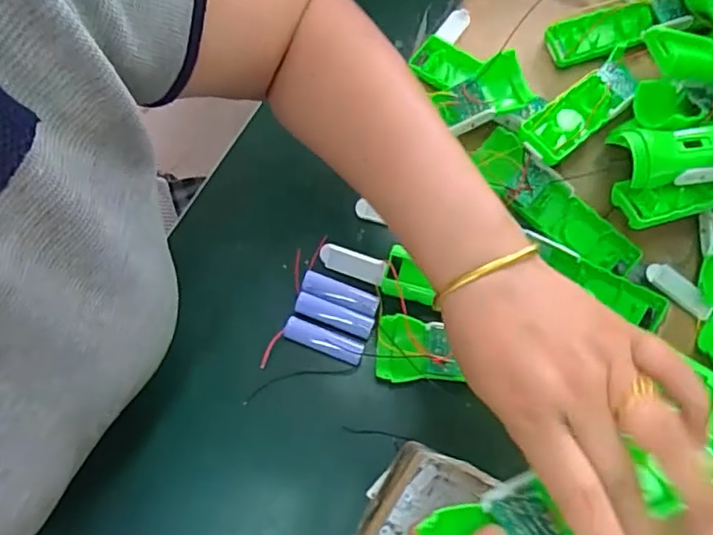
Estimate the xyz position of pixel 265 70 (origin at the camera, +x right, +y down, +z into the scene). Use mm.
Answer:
(-56, -122, 358)

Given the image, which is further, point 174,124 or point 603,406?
point 174,124

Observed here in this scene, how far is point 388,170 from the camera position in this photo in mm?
339

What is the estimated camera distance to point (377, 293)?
1.594 feet

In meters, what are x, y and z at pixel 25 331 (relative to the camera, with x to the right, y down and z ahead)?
(-0.146, 0.028, 0.256)

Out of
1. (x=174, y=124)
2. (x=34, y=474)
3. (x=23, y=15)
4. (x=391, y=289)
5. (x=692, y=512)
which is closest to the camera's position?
(x=23, y=15)

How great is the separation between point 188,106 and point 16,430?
1.182 feet

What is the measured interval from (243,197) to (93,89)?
28.2 centimetres

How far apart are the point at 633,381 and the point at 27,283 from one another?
26.5cm

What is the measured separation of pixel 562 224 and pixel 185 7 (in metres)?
0.353

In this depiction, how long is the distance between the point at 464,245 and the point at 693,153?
25.7cm

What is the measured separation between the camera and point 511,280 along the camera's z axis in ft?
0.949

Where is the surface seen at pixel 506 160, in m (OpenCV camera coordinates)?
(0.129, -0.092, 0.500)

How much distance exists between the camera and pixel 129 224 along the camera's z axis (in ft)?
0.957

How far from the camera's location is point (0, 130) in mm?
210

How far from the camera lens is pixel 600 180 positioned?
506 mm

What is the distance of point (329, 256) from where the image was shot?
1.622 feet

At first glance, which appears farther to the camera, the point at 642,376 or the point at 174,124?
the point at 174,124

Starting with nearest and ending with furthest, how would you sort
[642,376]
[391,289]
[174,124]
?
[642,376] → [391,289] → [174,124]

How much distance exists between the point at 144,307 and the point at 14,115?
0.431 feet

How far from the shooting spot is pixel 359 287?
0.487 metres

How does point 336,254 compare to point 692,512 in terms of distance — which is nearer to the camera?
point 692,512

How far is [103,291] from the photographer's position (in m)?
0.285
